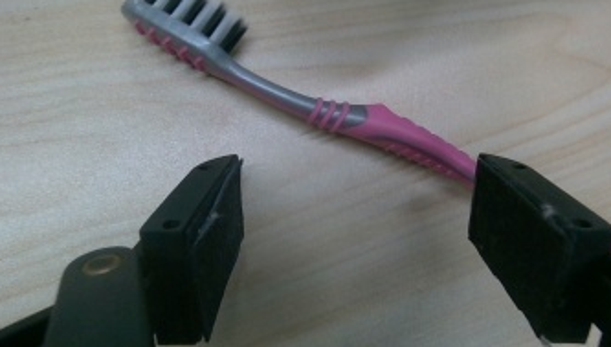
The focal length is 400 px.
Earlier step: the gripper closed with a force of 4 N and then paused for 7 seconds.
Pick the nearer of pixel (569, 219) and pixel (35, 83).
pixel (569, 219)
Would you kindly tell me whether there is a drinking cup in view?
No
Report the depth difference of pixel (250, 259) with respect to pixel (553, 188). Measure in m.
0.034 m
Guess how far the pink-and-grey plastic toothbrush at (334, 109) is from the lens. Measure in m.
0.111 m
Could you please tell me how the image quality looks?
Slightly soft and grainy
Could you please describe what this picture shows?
A pink and grey toothbrush lies on a light wood-grain surface, with the black jaws of a gripper visible at the left and right edges.
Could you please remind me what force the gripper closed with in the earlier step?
4 N
